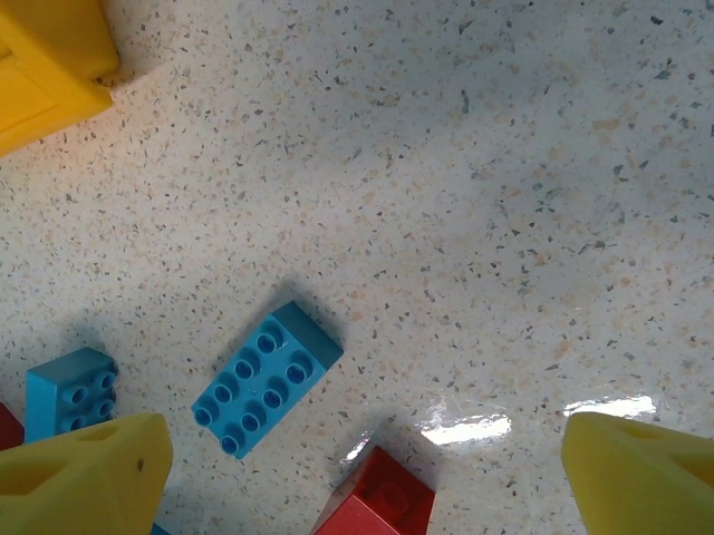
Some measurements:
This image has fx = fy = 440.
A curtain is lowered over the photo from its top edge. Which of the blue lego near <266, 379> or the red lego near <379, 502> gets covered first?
the blue lego

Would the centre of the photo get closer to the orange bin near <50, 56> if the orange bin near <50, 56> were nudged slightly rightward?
yes

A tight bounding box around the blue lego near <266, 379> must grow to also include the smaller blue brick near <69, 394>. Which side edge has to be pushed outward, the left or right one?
left

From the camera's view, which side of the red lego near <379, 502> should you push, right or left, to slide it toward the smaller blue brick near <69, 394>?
right

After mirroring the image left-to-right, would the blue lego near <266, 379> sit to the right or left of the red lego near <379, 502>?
right

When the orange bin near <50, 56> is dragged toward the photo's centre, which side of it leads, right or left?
right

